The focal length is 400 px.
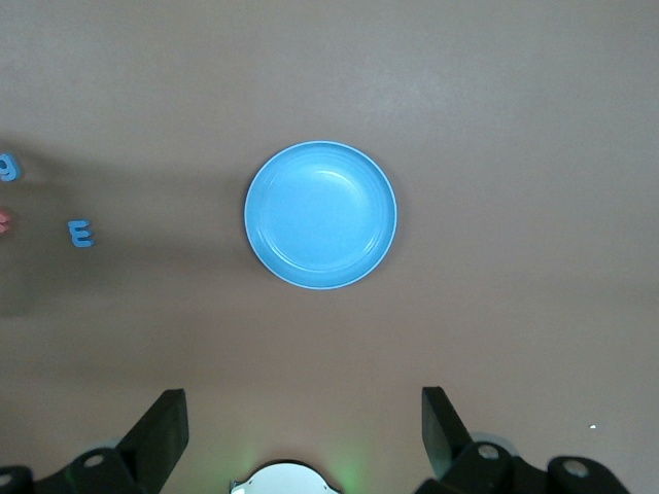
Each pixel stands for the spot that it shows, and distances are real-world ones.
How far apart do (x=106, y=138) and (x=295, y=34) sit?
27.1 cm

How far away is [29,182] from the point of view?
0.518m

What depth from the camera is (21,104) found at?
49.1 centimetres

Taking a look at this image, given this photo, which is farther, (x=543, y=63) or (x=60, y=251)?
(x=60, y=251)

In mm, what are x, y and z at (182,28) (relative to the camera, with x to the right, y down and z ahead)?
(-178, -263, 471)

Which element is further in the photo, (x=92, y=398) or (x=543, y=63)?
(x=92, y=398)

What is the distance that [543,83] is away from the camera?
19.55 inches

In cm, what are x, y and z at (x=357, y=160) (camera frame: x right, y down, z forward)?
(3.3, -11.2, 50.5)

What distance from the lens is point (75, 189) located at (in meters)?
0.522

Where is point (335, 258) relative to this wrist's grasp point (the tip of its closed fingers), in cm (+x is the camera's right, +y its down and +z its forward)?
(1.5, -4.6, 38.4)

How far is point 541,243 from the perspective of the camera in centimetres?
55.6

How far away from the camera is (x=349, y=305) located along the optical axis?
577mm

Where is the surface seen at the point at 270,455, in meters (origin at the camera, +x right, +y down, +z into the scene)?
(-0.101, 0.341, 0.653)

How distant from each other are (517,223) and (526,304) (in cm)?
12.5

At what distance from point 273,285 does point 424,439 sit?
0.440m

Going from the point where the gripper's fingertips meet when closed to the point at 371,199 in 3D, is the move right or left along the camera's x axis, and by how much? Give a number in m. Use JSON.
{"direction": "right", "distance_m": 0.063}

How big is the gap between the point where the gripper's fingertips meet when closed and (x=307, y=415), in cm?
51.1

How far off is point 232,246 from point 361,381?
285 mm

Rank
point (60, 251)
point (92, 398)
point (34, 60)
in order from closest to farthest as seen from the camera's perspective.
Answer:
point (34, 60) → point (60, 251) → point (92, 398)

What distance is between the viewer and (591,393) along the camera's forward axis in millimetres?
630

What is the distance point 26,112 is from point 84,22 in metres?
0.136

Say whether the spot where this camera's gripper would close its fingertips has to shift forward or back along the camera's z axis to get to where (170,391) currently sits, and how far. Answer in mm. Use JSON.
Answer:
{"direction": "back", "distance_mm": 20}

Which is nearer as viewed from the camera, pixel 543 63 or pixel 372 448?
pixel 543 63

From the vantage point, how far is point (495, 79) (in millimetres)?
494

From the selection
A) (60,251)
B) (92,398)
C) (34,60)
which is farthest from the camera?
(92,398)

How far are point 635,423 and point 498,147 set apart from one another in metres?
0.521

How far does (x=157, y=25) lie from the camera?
470mm
